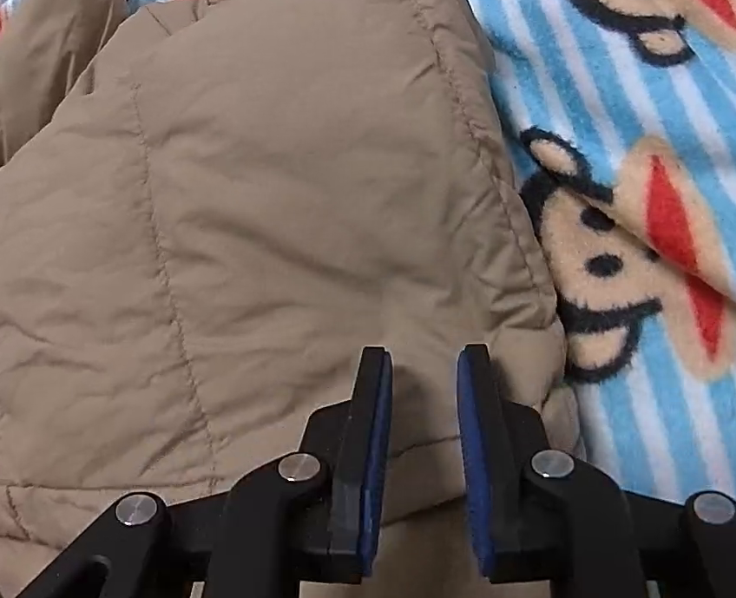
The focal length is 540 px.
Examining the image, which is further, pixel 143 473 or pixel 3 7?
pixel 3 7

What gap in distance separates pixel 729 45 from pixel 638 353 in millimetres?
100

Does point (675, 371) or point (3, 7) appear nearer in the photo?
point (675, 371)

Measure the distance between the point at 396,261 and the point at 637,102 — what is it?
86 mm

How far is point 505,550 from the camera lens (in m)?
0.065

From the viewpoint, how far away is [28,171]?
184mm

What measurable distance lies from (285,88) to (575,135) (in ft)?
0.294

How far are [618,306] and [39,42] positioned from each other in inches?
10.70

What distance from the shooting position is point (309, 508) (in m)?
0.075

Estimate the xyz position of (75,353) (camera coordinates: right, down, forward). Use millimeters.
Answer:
(-92, 19, 150)

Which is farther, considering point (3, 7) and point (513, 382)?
point (3, 7)

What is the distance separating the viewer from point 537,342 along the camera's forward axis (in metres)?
0.125

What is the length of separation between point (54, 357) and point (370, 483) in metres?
0.128

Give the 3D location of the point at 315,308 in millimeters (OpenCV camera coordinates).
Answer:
(-13, 3, 135)

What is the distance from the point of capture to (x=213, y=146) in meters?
0.148

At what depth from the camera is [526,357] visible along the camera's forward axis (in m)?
0.124

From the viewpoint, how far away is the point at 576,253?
0.490 ft

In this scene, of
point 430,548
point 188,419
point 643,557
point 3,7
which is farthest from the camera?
point 3,7

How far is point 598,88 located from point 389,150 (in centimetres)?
7.1

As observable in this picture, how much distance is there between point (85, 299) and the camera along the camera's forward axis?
0.152 metres

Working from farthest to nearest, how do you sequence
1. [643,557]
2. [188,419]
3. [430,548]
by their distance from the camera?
[188,419]
[430,548]
[643,557]

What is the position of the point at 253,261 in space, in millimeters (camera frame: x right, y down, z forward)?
(-30, -9, 139)

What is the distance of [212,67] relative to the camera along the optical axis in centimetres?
15.5
